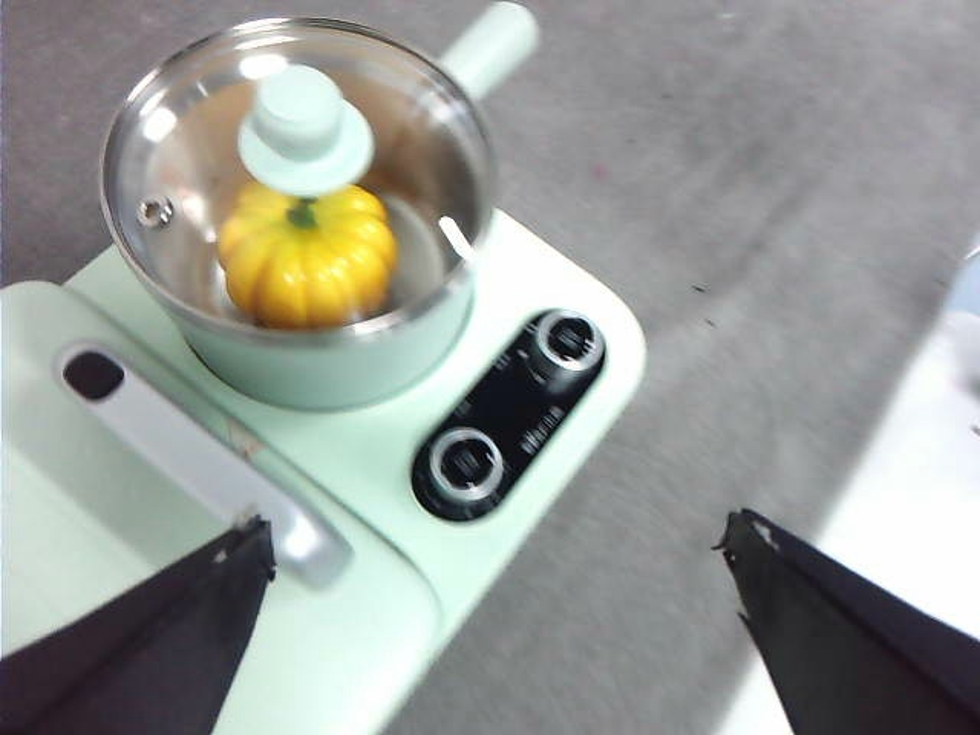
<question>Looking at this image, would you say the pumpkin sits more than 10 cm from the gripper's fingertips in a direct line? Reply YES or NO.</question>
<answer>YES</answer>
<question>is the pot at pixel column 175, row 175 close enough for the fingertips if they can only reach 10 cm? Reply YES or NO.</question>
<answer>NO</answer>
